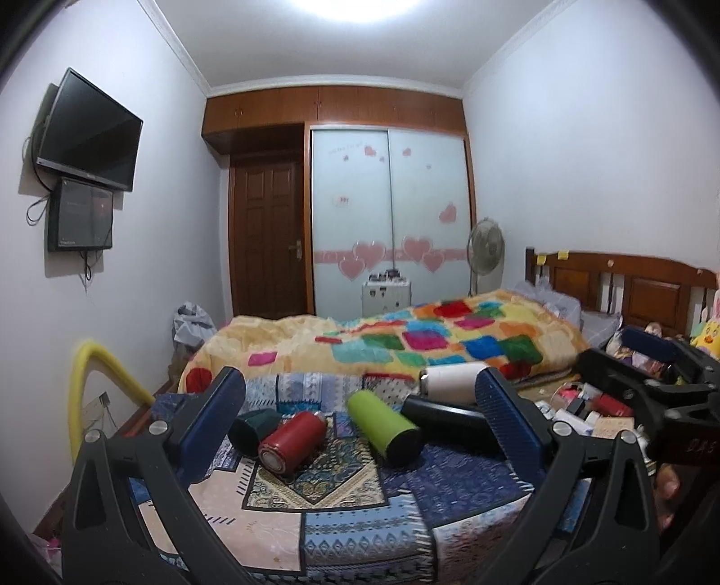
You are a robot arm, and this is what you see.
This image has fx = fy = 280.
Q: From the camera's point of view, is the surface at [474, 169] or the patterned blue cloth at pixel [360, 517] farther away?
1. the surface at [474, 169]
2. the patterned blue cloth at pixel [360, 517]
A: 1
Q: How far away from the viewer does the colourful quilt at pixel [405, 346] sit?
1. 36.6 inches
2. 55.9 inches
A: 1
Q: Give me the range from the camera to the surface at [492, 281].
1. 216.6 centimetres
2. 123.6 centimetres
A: 1
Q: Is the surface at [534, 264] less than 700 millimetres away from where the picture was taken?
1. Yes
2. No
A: 2
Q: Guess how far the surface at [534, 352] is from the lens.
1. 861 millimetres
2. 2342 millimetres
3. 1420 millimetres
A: 1
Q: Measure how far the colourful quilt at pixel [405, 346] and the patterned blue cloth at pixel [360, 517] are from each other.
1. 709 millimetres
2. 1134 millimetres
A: 1
